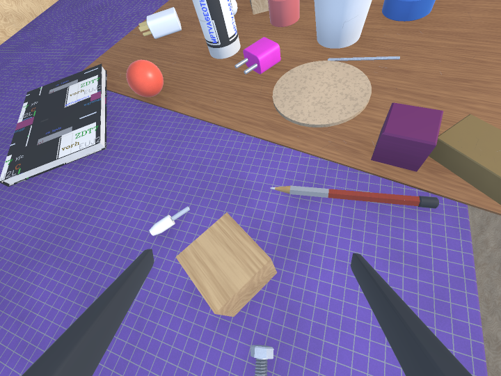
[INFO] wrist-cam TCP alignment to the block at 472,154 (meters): right: 0.157, up: 0.015
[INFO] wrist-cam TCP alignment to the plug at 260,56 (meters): right: 0.007, up: 0.097
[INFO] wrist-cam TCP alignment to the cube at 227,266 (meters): left: 0.015, down: 0.040
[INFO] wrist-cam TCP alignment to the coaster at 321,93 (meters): right: 0.072, up: 0.056
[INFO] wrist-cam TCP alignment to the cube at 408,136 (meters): right: 0.111, up: 0.028
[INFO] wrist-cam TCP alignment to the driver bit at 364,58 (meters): right: 0.127, up: 0.094
